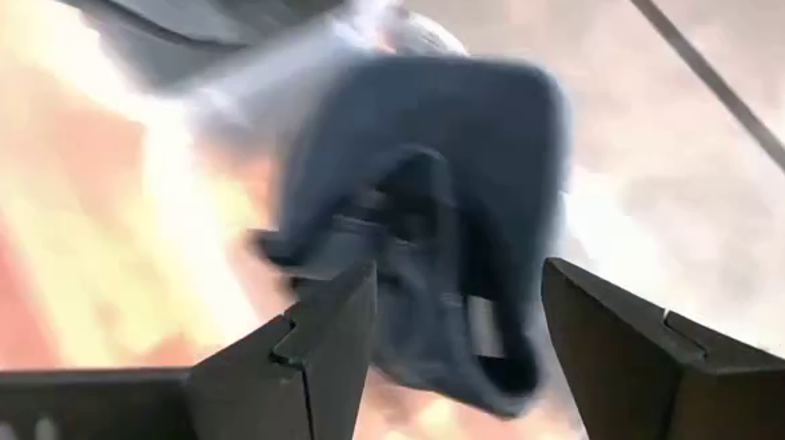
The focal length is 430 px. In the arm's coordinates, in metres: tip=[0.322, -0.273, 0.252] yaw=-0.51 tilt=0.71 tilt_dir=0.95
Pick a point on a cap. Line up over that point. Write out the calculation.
Cap: pixel (431, 214)
Where the gripper would land: (422, 314)
Gap right in the picture ≈ 0.004 m
Gap up in the picture ≈ 0.049 m
Picture right, in the arm's axes = (cos(yaw), sin(yaw)) = (cos(-0.51), sin(-0.51)) = (0.873, -0.488)
Picture up, in the arm's axes = (-sin(yaw), cos(yaw)) = (0.488, 0.873)
Move = gap right * picture right + gap up * picture up = 0.004 * (0.873, -0.488) + 0.049 * (0.488, 0.873) = (0.027, 0.041) m
Goal = tip + move = (0.322, -0.273) + (0.027, 0.041) = (0.349, -0.232) m
Distance to move = sqrt(0.027^2 + 0.041^2) = 0.049 m
Lined up to begin with (within 0.02 m)? 0.049 >= 0.02, so no
